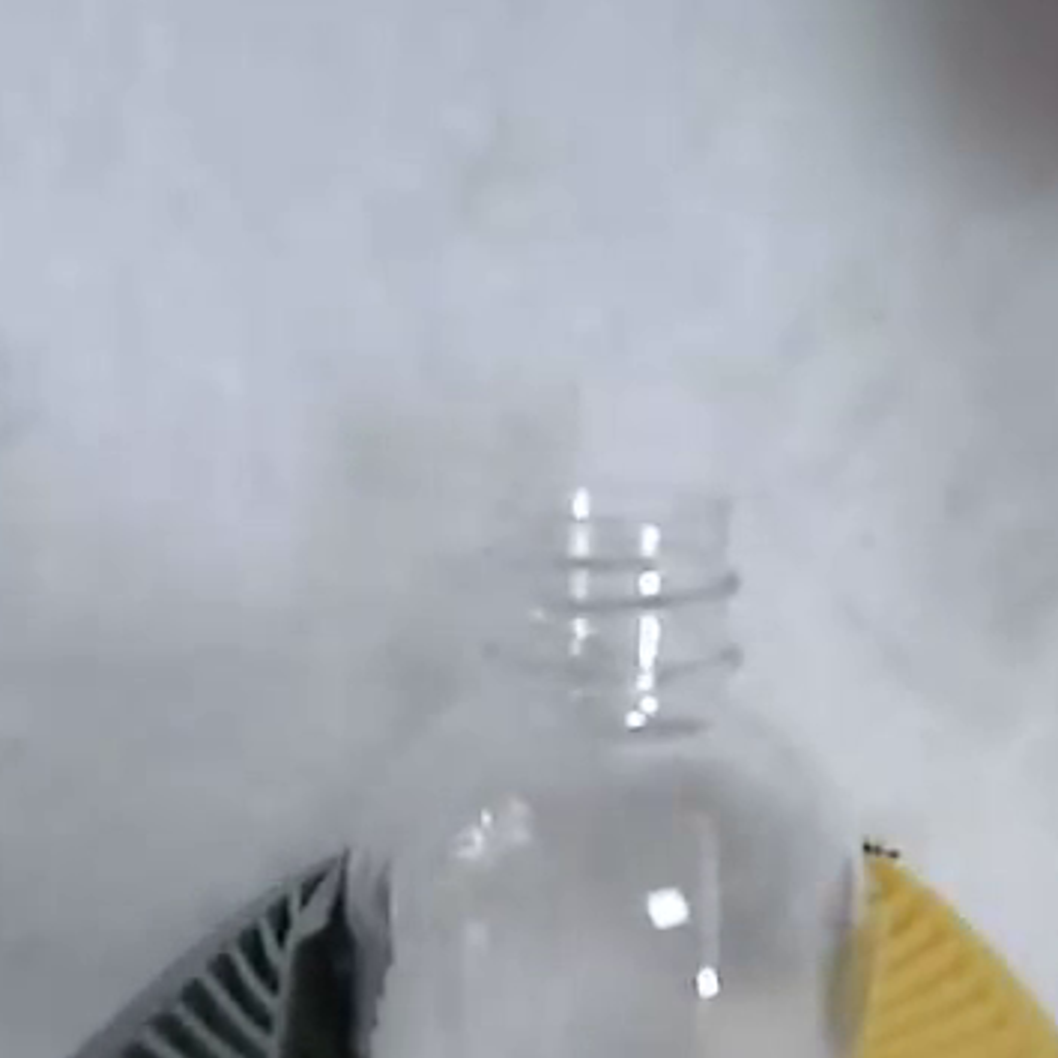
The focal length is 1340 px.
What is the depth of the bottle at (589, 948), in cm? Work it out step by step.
Real size: about 4.9 cm
Edges: (360, 948), (841, 948)
Size in pixels = 841 - 360 = 481 px
Distance = focal length * real size / size in pixels = 1340 * 4.9 / 481 = 13.7 cm
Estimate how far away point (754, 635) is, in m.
0.128
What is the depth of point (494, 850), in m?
0.135
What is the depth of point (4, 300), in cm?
12.1
